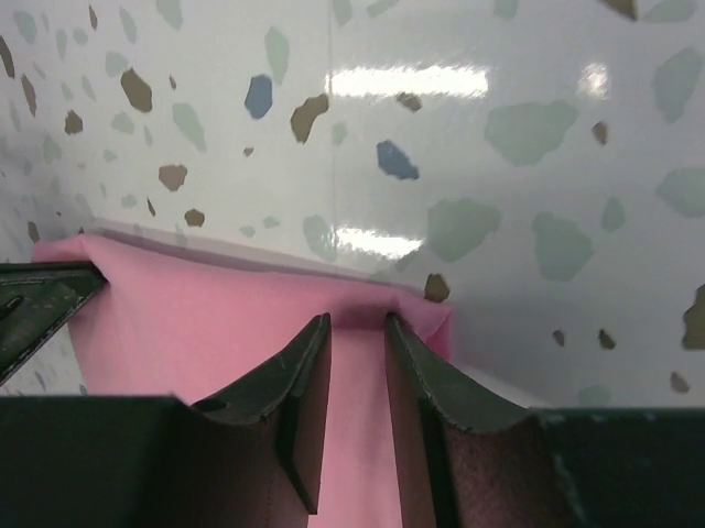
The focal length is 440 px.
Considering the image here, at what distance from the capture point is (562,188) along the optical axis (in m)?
0.110

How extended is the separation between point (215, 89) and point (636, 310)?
155 millimetres

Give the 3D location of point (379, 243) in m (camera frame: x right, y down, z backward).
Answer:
(0.006, -0.009, -0.146)

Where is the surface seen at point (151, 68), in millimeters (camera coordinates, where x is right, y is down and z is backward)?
(-85, -82, -174)

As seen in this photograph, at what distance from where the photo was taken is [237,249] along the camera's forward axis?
7.26 inches

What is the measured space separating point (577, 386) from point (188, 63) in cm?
17.5

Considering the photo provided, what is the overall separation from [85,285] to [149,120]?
0.099 metres

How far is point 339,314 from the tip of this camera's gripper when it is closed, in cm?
0.9

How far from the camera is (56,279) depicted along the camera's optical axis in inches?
8.59

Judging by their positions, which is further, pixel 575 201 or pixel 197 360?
pixel 197 360

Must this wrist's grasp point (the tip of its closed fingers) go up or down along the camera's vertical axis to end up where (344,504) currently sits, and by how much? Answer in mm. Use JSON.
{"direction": "down", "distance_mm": 81}

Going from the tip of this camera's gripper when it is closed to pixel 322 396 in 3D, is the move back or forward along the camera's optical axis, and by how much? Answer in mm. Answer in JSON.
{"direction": "back", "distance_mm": 33}

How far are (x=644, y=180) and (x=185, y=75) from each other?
0.519 feet

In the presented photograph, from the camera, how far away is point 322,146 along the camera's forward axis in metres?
0.144

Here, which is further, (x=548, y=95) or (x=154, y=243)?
(x=154, y=243)

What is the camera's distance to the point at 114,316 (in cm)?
24.9

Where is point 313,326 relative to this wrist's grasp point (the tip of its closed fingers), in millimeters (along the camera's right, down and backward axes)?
(-13, -2, 21)

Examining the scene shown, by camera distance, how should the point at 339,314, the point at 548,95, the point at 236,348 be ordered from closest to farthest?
1. the point at 548,95
2. the point at 339,314
3. the point at 236,348

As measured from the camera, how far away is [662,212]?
10.0 centimetres

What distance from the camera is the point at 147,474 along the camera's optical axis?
0.031 m

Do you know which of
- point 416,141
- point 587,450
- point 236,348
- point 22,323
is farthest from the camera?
point 22,323

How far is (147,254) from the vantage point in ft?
0.697

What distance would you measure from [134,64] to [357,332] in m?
0.144

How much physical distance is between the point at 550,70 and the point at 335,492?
0.172 metres

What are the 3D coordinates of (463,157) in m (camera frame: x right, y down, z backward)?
(0.028, -0.032, -0.121)

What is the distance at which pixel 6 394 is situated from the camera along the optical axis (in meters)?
0.476
